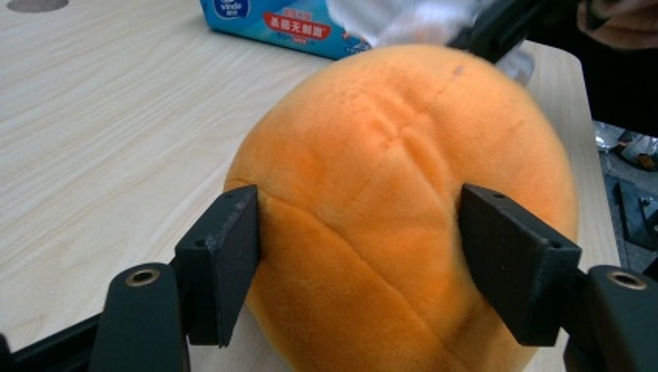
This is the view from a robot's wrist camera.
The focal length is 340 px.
**closest to cam between point [157, 165] and point [539, 233]?**
point [539, 233]

**Say the depth of point [547, 306]. (in millimetres) Roughly is fine. Write numbers in words.**
sixty-seven millimetres

**Point [365, 279] is it farther from camera than point [78, 183]? Answer yes or no.**
no

**How far from the camera would you say point [323, 220] is in millimetres? Roughly is fine. Write numbers in words.**
eighty-five millimetres

**What depth does the camera see point [190, 258] at in millimetres? Roughly is fine. Write numbers in words.**
sixty-five millimetres

